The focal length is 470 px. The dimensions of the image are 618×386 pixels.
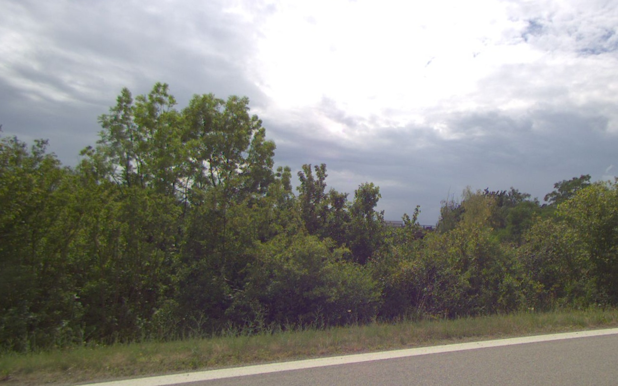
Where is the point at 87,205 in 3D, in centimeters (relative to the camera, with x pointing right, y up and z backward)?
(-432, -25, -974)

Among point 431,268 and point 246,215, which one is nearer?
point 246,215

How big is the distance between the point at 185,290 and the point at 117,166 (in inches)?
352

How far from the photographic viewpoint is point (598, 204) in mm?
16014

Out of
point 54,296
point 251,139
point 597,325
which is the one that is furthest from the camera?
point 251,139

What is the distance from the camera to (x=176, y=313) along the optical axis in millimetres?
11368

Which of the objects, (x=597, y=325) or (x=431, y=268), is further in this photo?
(x=431, y=268)

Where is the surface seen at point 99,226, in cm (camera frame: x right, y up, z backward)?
(-489, -79, -1160)

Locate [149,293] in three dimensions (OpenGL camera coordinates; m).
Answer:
(-3.85, -2.37, -11.68)

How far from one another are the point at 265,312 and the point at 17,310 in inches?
197

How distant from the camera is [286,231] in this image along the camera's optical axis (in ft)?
49.5

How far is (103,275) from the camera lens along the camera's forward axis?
10478 millimetres

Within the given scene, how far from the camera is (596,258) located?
16319mm

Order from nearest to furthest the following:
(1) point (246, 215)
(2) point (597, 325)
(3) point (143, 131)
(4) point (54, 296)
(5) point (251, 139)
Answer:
(2) point (597, 325) → (4) point (54, 296) → (1) point (246, 215) → (3) point (143, 131) → (5) point (251, 139)

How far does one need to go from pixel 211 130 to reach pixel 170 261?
20.3 feet

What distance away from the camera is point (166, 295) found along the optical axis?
11.8 meters

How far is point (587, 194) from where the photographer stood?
53.1 feet

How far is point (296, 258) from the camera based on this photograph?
11.9 m

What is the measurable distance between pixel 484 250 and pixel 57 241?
13256mm

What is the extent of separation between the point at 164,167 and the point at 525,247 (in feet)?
41.7

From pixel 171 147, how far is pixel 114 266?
5.74 m

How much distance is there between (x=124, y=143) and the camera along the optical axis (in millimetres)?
17922

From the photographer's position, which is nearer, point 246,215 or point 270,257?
point 270,257
